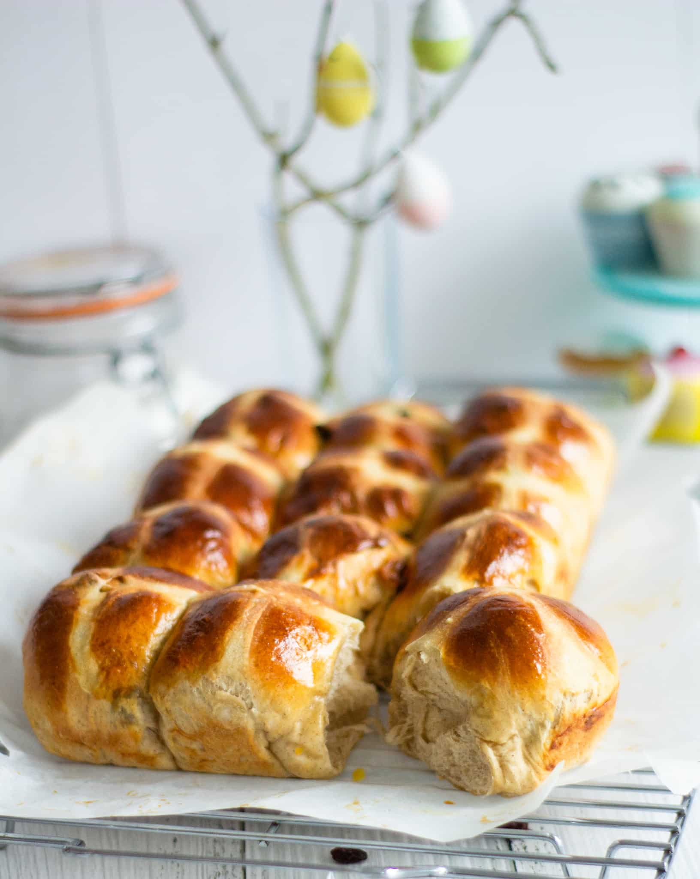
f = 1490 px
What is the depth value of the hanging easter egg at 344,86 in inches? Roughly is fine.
36

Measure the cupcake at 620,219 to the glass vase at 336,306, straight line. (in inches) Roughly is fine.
9

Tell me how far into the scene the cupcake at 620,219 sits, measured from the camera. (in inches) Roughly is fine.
41

